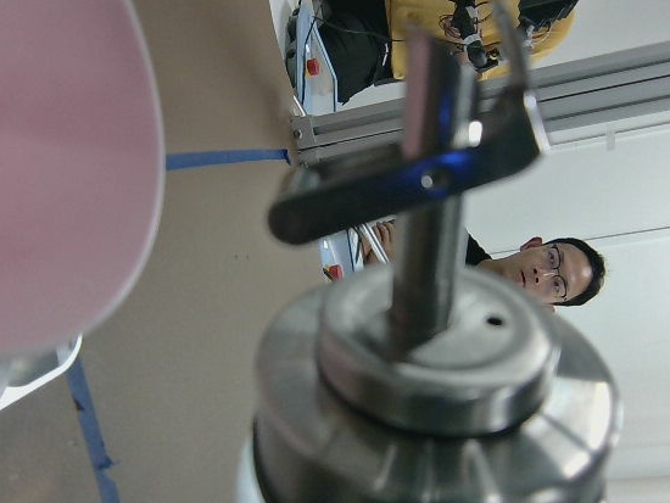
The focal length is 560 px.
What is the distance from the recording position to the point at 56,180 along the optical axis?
0.410 feet

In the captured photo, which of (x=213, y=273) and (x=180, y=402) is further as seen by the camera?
(x=213, y=273)

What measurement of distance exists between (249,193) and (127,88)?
0.339 m

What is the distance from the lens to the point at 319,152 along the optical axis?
0.579 metres

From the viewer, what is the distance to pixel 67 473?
0.766 ft

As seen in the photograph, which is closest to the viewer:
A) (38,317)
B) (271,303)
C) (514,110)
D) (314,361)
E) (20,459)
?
(38,317)

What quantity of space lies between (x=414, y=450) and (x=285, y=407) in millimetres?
31

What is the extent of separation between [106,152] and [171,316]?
8.56 inches

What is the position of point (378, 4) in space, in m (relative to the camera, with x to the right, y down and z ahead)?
(0.118, -0.674, 1.521)

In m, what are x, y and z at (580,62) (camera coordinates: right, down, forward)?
(0.226, -0.174, 0.513)

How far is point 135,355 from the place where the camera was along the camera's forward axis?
0.289 metres

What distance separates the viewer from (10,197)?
0.423 feet

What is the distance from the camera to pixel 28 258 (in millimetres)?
107

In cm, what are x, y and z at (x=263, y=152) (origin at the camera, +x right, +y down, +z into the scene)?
(-6.5, -9.0, 51.0)

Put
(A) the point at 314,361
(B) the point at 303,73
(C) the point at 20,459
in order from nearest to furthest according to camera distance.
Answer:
(A) the point at 314,361 < (C) the point at 20,459 < (B) the point at 303,73

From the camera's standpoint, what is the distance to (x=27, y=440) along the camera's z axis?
0.217m

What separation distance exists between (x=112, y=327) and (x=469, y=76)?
22.0 cm

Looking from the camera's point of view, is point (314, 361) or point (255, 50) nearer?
point (314, 361)

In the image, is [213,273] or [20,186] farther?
[213,273]

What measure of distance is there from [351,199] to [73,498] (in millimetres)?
192

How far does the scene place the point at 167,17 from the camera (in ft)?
1.234

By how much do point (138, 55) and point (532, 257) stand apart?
1448 millimetres

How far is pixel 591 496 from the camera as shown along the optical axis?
120 mm
